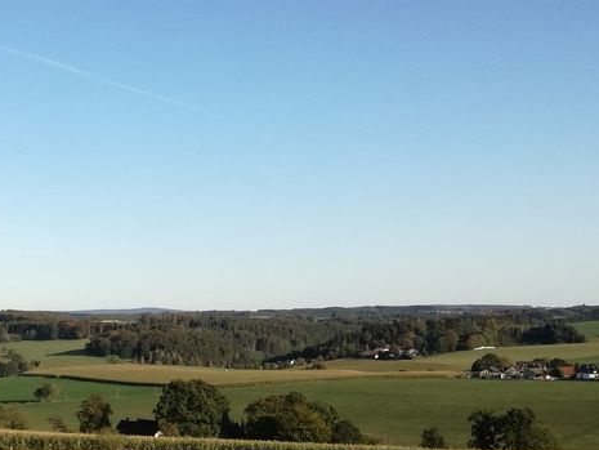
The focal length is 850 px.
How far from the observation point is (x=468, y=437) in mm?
65769

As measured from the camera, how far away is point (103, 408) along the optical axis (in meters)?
70.1

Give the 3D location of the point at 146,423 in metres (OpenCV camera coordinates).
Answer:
(-12.80, 16.64, 69.53)

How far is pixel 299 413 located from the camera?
6171 cm

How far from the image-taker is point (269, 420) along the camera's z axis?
204ft

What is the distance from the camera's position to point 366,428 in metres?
70.7

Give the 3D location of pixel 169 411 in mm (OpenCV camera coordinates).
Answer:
(-10533, 15199, 67611)

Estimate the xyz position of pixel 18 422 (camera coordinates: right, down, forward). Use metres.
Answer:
(-25.91, 18.24, 76.06)

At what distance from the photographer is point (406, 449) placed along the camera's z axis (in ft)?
150

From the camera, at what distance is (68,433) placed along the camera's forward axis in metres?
54.0

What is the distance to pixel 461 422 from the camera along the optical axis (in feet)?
233

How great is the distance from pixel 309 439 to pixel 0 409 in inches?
1301

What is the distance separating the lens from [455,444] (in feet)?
208
